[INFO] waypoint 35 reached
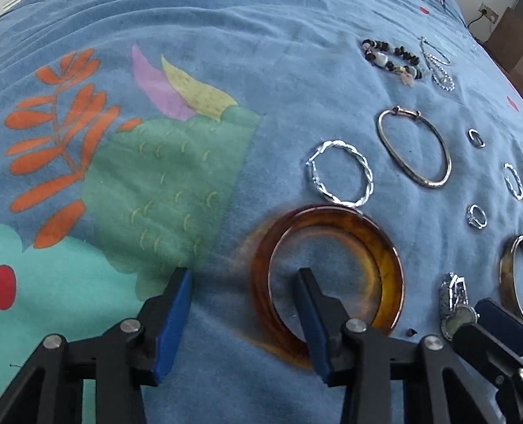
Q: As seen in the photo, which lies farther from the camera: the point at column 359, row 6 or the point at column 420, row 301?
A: The point at column 359, row 6.
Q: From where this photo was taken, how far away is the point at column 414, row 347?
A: 0.070 m.
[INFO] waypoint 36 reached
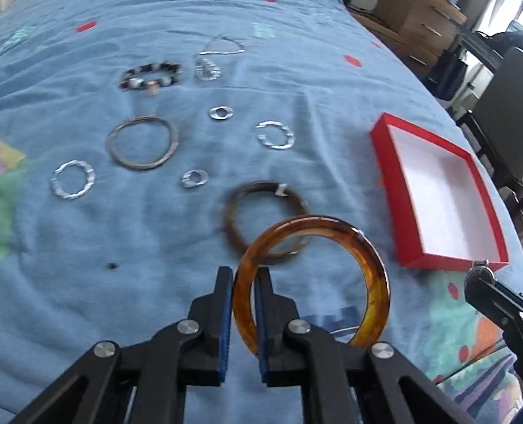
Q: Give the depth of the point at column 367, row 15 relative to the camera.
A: 1.353 m.
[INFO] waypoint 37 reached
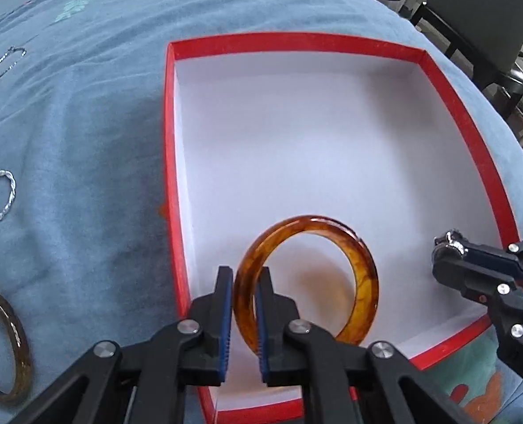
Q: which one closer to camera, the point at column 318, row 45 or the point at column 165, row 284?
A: The point at column 165, row 284.
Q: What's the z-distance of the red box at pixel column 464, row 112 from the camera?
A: 0.148 m.
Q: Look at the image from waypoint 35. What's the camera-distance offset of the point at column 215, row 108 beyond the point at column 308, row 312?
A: 0.049 m.
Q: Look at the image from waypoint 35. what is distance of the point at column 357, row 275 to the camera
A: 0.120 m.
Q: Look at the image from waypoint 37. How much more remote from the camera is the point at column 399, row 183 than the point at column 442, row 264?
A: 0.030 m.
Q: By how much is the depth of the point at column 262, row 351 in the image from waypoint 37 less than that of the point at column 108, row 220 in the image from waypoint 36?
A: 0.124 m.
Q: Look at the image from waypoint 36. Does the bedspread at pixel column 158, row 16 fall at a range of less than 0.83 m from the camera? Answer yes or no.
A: Yes.
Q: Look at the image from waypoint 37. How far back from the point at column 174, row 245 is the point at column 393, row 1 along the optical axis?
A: 1.014 m.
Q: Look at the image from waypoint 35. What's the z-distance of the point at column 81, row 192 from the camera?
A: 0.109 m.
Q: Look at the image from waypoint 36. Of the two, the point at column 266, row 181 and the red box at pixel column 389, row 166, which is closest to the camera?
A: The point at column 266, row 181.
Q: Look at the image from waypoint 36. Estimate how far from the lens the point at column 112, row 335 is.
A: 0.156 m.
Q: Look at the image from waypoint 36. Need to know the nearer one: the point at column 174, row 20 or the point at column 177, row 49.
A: The point at column 177, row 49.
